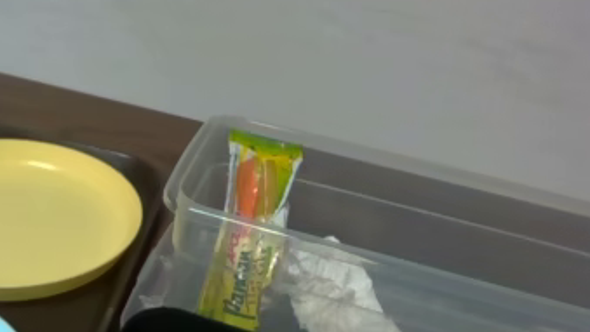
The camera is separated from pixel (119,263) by 36.0 centimeters.
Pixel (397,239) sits 43.2 centimeters from the camera.
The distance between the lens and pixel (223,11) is 56.5 centimeters.
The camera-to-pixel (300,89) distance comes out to 59.2 centimeters.
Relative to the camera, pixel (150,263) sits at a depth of 35.6 centimeters.
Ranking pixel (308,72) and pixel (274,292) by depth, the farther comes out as pixel (308,72).
